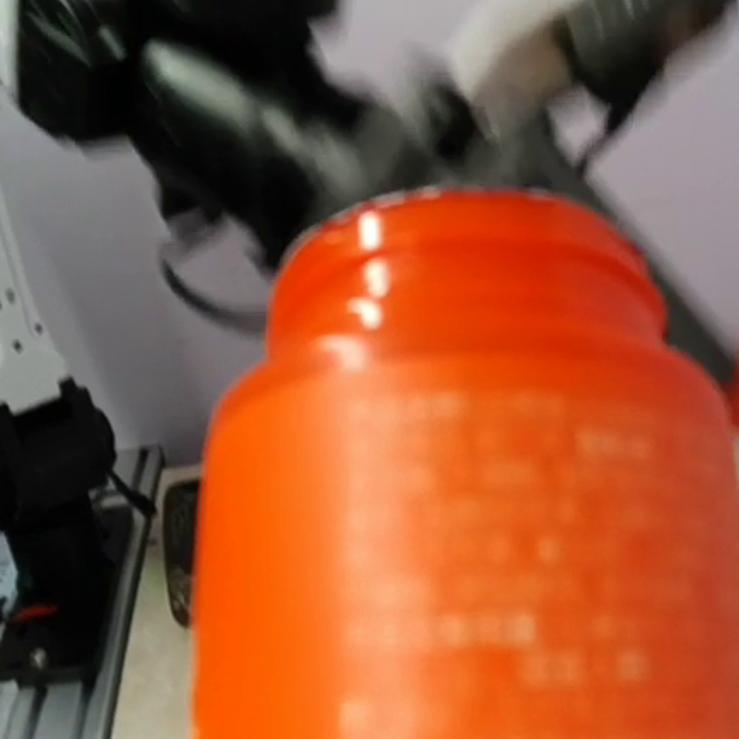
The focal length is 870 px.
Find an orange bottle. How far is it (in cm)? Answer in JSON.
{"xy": [475, 552], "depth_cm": 5.6}
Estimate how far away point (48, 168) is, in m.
0.67
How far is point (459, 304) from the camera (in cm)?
6.9
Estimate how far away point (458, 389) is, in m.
0.06
